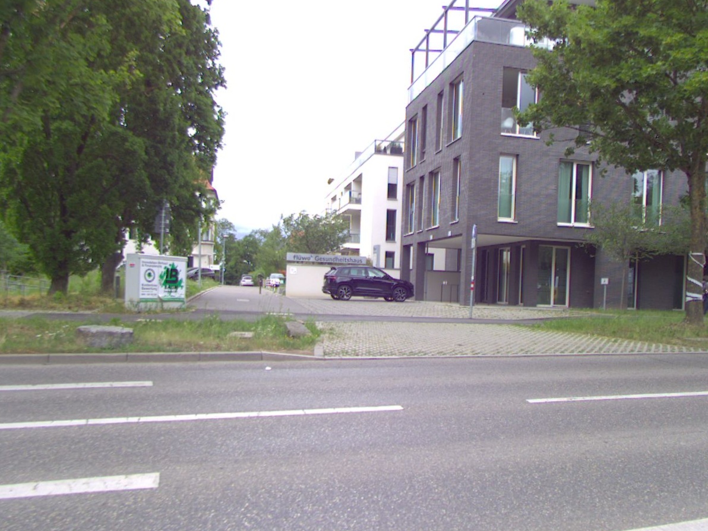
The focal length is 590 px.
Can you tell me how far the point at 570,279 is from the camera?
2664 cm

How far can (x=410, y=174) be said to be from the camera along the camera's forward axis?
1265 inches

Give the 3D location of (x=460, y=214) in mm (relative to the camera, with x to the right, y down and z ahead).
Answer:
(4456, -2043, 24765)

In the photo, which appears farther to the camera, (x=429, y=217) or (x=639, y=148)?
(x=429, y=217)

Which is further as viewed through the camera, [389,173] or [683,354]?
[389,173]

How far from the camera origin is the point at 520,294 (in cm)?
2725

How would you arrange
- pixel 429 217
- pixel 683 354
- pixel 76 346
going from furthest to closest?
pixel 429 217 → pixel 683 354 → pixel 76 346

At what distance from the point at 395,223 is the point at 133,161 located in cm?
2514

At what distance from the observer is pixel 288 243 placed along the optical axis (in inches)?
1264

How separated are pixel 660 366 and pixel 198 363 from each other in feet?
23.3

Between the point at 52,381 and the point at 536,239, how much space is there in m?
22.5

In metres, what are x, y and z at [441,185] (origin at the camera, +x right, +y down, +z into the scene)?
(4.09, -3.61, 27.92)

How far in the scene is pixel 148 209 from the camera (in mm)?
18193

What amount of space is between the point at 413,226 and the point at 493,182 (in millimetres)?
8115

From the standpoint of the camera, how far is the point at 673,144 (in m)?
13.8

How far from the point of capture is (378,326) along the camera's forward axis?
14.5m

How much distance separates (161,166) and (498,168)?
43.6 ft

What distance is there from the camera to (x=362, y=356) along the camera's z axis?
30.8 feet

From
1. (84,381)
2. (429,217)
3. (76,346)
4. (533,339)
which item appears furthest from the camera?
(429,217)

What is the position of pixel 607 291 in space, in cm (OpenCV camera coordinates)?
(1078, 106, 2502)

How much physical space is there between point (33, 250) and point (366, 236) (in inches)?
1088

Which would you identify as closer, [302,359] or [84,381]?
[84,381]

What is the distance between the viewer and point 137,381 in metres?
6.96
